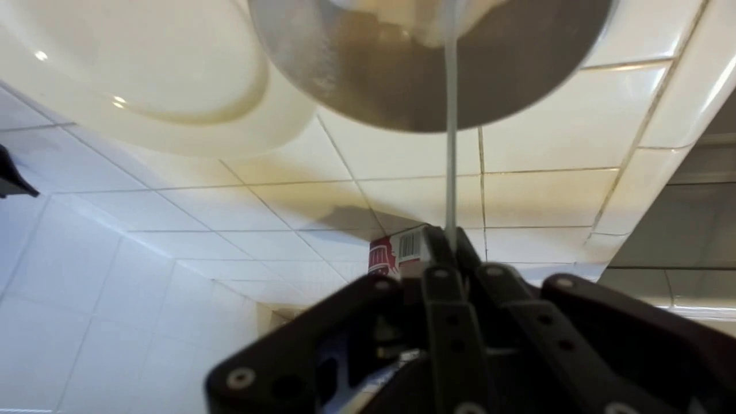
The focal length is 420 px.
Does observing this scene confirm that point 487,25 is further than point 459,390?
Yes

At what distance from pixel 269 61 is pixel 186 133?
0.105 meters

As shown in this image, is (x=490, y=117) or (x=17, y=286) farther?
(x=17, y=286)

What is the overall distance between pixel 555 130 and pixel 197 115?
0.813ft

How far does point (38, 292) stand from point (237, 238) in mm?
219

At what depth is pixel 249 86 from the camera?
0.855 ft

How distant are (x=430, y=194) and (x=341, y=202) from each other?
0.301 ft

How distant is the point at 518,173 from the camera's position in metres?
0.345

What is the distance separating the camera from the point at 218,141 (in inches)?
12.05

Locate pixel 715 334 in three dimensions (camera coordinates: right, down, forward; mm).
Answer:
(81, 30, 99)

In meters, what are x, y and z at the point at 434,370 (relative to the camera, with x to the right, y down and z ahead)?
(0.012, 0.030, 0.079)

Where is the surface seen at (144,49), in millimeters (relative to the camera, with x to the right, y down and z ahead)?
(-131, -92, 246)

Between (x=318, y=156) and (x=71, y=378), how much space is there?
425 mm

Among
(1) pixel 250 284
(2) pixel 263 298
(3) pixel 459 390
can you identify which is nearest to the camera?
(3) pixel 459 390

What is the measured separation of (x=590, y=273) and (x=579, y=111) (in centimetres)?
33.1

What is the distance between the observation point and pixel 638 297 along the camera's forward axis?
25.67 inches

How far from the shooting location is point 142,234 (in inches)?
22.95

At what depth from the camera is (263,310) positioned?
941mm

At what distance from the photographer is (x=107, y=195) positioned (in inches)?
18.62

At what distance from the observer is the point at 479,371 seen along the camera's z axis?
0.260ft

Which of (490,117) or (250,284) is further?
(250,284)

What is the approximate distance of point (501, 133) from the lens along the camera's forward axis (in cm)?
30.2

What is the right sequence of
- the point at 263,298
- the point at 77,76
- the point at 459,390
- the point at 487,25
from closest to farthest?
the point at 459,390
the point at 487,25
the point at 77,76
the point at 263,298
